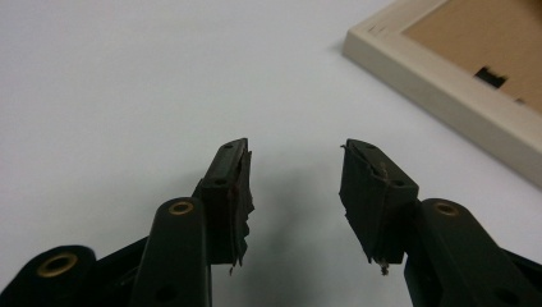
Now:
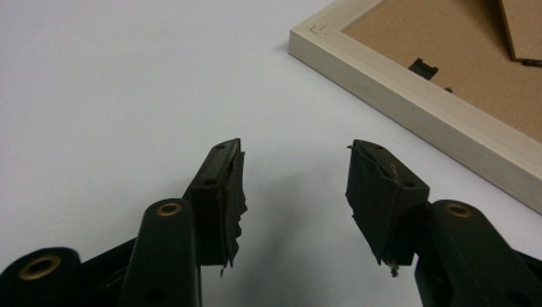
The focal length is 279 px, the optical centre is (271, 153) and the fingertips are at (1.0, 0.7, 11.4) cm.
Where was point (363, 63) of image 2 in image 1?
[423, 68]
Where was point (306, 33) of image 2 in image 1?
[363, 34]
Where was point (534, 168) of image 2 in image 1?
out of view
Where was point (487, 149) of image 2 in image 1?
out of view
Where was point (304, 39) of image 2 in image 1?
[361, 39]
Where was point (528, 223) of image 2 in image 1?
out of view
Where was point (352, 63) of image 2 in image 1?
[411, 67]
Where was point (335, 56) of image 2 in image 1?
[394, 60]
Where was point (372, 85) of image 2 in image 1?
[434, 92]
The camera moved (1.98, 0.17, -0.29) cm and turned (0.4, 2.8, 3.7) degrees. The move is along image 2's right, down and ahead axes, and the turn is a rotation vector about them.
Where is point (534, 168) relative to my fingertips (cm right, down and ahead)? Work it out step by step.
In image 1: out of view, so can't triangulate
Depth ≈ 13.7 cm
Right of the camera ≈ 13.1 cm
Down from the camera ≈ 0.7 cm
Offset = (right, down, depth) - fingertips = (13.1, 0.7, 13.7) - (1.0, 0.7, 11.4) = (12.1, 0.0, 2.3) cm
Between the fingers? no
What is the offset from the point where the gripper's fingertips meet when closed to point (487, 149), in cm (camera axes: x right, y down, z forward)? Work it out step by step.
In image 1: out of view, so can't triangulate
Depth ≈ 14.3 cm
Right of the camera ≈ 11.3 cm
Down from the camera ≈ -0.2 cm
Offset = (right, down, depth) - fingertips = (11.3, -0.2, 14.3) - (1.0, 0.7, 11.4) = (10.3, -0.9, 2.9) cm
Between the fingers? no
